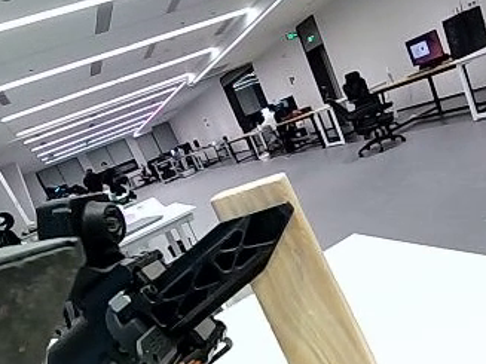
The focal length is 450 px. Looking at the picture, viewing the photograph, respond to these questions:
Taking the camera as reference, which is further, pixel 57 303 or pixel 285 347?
pixel 285 347

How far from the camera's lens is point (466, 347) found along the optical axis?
429 mm

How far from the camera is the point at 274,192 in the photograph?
0.21 m

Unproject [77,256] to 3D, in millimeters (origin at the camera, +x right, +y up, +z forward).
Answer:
(-33, -16, 97)

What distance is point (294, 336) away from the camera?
20.1 cm

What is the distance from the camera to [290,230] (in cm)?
20.6

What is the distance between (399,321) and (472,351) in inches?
4.57

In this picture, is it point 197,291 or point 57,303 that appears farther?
point 197,291

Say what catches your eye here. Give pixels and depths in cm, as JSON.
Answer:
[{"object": "held leg", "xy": [333, 330], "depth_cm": 19.5}]

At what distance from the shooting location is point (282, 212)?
0.20 meters

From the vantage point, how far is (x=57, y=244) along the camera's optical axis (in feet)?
0.30

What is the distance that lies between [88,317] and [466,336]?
0.40 metres

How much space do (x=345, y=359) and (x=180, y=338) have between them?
79 mm

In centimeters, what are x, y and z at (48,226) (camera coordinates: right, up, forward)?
(-9.1, -2.2, 22.7)

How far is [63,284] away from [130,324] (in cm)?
12.7

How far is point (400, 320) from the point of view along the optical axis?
531 mm

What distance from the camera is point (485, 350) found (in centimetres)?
41.1
